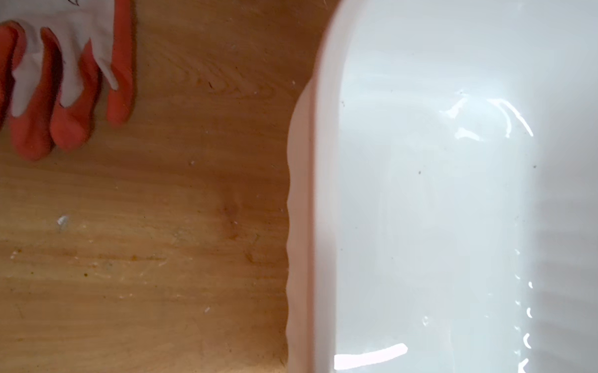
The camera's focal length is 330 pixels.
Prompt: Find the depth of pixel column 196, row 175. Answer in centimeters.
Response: It's about 24.9cm away.

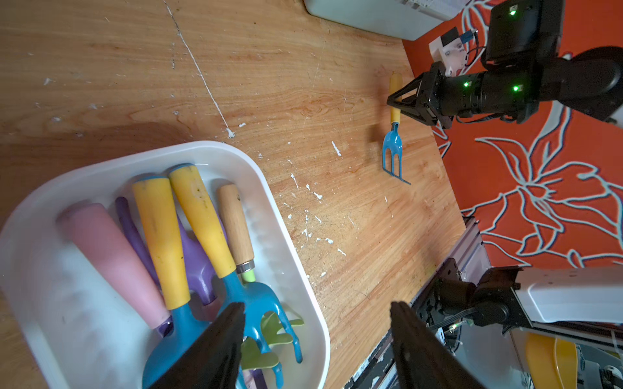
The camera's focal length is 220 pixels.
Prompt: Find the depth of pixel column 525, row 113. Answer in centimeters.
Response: It's about 30.0cm away.

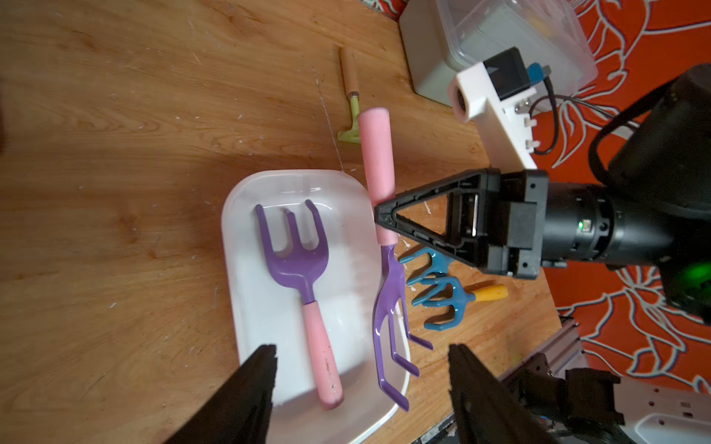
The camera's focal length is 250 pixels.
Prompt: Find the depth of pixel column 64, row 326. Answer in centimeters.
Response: It's about 19.0cm away.

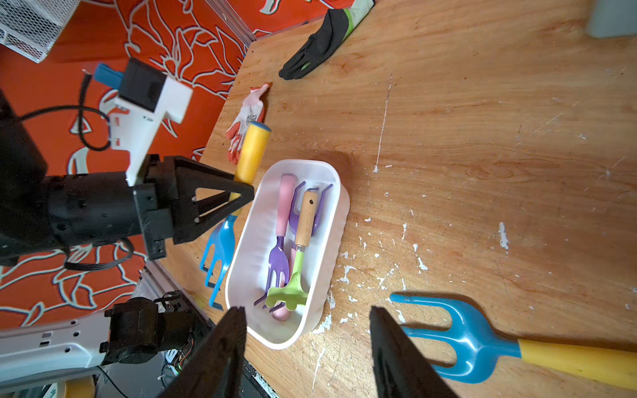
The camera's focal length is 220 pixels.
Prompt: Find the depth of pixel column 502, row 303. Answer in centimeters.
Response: It's about 23.1cm away.

